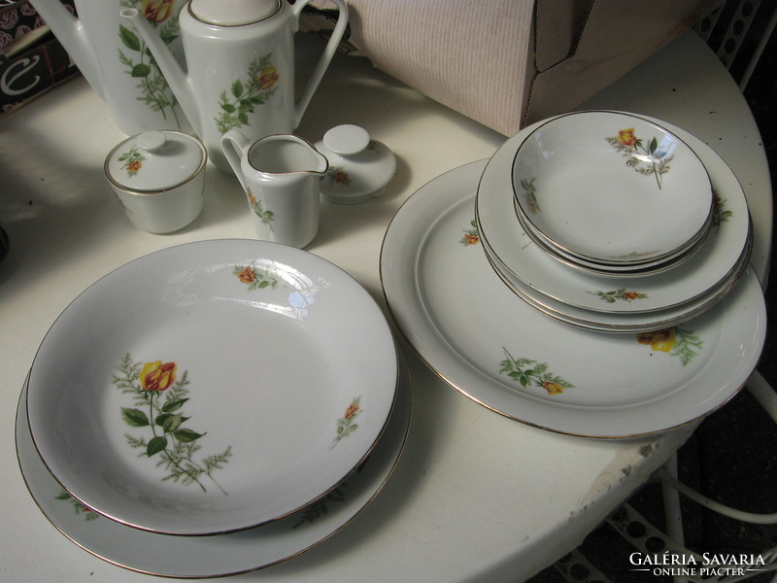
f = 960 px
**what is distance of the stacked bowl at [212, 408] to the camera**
25.5 in

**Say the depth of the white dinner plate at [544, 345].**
27.0 in

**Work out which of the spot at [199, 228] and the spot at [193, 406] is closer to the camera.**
the spot at [193, 406]

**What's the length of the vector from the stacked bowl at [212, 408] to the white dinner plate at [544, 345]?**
9.3 in

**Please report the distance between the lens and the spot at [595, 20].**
29.6 in

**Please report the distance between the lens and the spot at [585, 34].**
29.7 in

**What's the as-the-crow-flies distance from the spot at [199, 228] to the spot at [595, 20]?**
13.9 in

